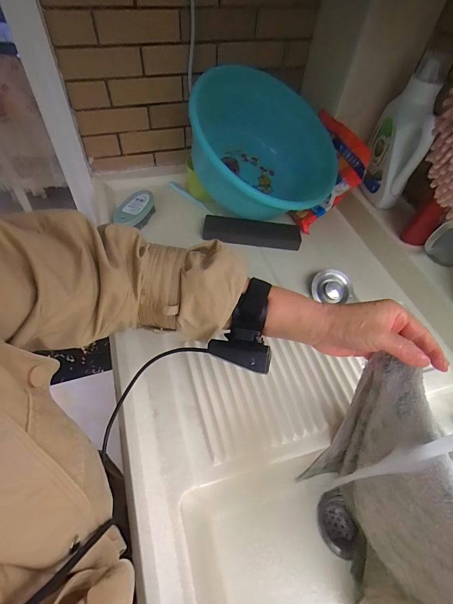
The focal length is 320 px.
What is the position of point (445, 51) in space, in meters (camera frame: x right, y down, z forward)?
(0.369, -0.422, 0.531)

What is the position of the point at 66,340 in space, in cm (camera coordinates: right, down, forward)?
(-15.1, 3.6, 29.7)

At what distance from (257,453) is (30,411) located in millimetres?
313

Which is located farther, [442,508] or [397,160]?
[397,160]

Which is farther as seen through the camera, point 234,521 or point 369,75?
point 369,75

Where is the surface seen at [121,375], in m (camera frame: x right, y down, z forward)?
(-0.156, 0.110, 0.468)

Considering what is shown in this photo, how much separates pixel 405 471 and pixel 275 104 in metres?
0.693

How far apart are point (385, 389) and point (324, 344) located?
0.084m

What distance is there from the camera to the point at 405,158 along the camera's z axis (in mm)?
596

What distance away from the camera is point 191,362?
19.04 inches

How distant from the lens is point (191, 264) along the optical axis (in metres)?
0.321

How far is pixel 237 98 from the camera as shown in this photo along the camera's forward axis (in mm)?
641

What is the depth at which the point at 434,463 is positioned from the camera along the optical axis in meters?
0.298

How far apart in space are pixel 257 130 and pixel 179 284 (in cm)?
53.0

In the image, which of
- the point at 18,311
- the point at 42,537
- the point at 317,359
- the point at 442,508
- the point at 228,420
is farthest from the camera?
the point at 317,359

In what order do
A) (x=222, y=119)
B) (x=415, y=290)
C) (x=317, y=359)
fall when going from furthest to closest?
(x=222, y=119)
(x=415, y=290)
(x=317, y=359)

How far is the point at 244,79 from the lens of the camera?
2.014ft

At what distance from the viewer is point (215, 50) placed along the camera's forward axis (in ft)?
2.061

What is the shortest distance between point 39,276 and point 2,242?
33 millimetres

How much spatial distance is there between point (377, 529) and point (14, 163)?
188.0 centimetres

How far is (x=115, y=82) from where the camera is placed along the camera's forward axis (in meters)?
0.608

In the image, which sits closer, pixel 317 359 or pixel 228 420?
pixel 228 420

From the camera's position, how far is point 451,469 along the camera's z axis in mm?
294
